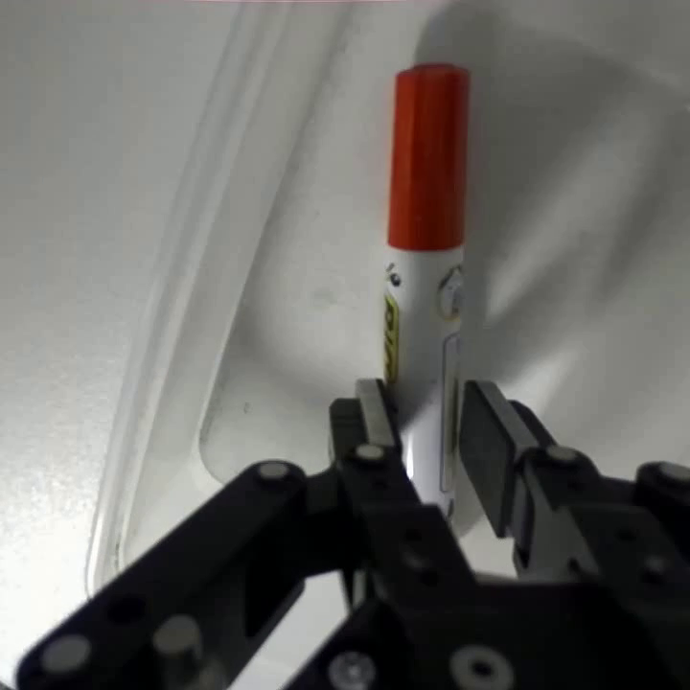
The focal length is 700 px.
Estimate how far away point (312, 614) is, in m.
0.224
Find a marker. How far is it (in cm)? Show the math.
Pixel: (424, 276)
Opposite edges: (385, 288), (460, 290)
Apparent size = √((460 - 385)² + (290 - 288)²) = 75 px
Real size ≈ 1.7 cm
Depth = focal length × real size / apparent size = 700 × 1.7 / 75 = 15.9 cm
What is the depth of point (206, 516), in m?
0.110
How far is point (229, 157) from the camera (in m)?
0.166
